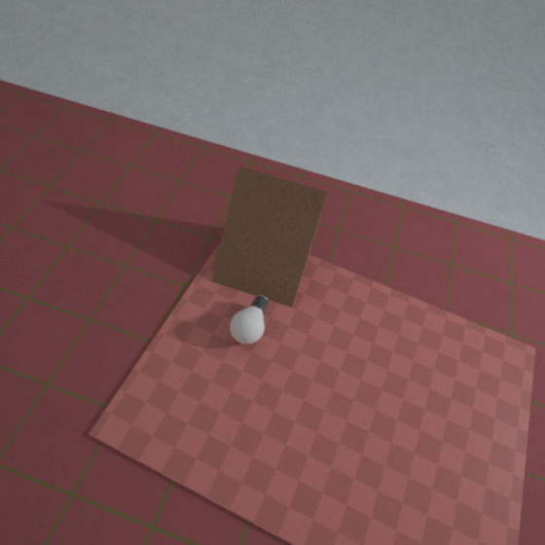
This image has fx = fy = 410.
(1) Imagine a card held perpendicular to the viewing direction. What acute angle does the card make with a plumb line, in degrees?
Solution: 56
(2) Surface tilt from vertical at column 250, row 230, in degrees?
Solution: 39
